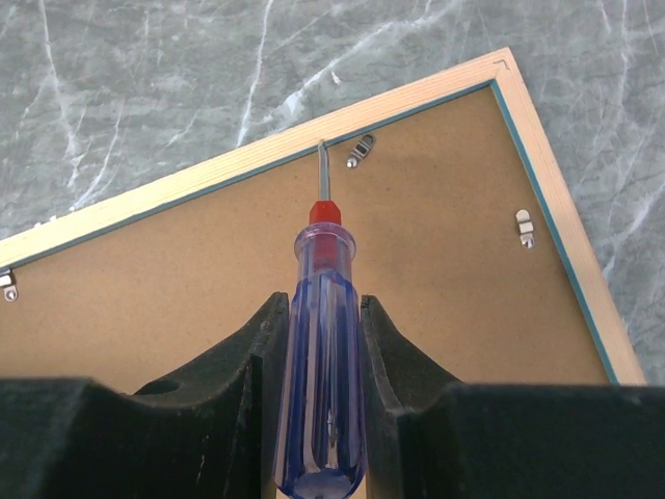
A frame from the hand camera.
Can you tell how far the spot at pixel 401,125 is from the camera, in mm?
Approximately 275 mm.
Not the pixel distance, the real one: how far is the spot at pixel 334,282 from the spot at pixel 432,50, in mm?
Straight line: 196 mm.
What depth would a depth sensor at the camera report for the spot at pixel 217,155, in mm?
The camera is 279 mm from the spot at pixel 217,155.
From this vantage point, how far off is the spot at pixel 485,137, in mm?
About 272 mm from the camera.
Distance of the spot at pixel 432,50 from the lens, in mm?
Its depth is about 276 mm.
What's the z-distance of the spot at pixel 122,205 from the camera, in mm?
Roughly 277 mm.
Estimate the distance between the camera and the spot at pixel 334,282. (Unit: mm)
Roughly 147 mm from the viewpoint.
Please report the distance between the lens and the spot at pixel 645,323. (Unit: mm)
264 mm.
